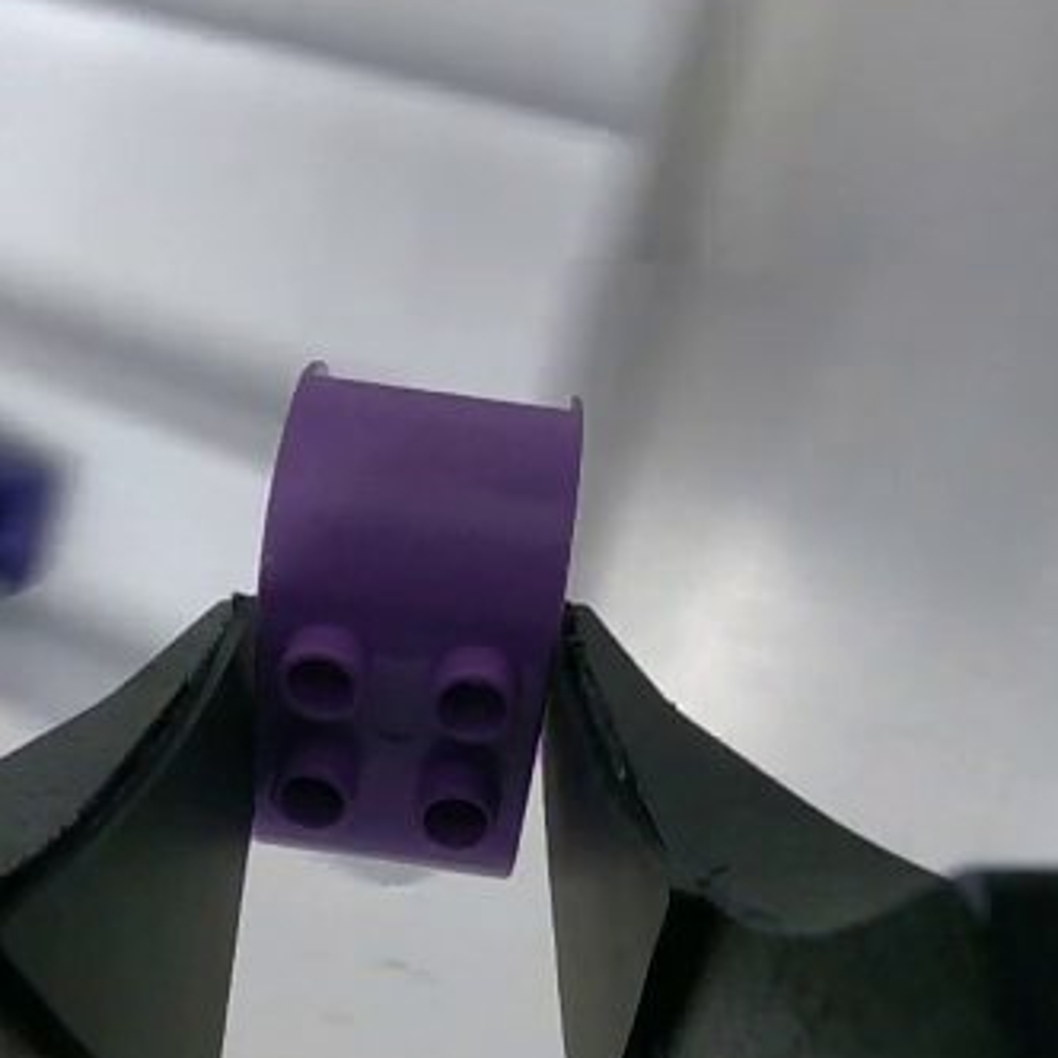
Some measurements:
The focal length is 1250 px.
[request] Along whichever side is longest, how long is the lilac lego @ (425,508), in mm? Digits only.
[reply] 51
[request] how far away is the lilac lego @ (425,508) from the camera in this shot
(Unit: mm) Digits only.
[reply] 126
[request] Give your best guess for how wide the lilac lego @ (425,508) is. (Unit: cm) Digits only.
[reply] 3.1
